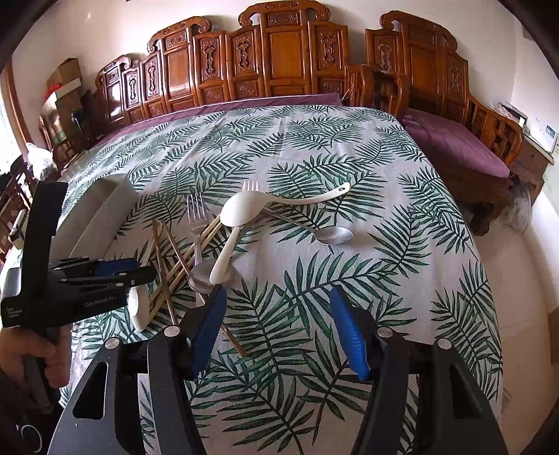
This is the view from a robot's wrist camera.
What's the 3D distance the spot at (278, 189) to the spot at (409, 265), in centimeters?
Straight line: 19.7 centimeters.
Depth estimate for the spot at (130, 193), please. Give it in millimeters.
It's roughly 298 millimeters from the lens.
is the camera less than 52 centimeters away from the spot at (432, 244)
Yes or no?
Yes
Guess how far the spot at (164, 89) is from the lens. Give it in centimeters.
It's about 106.2 centimeters away.
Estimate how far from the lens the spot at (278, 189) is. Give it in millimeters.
It's 297 millimeters away.
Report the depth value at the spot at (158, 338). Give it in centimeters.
I'd estimate 6.7 centimeters.
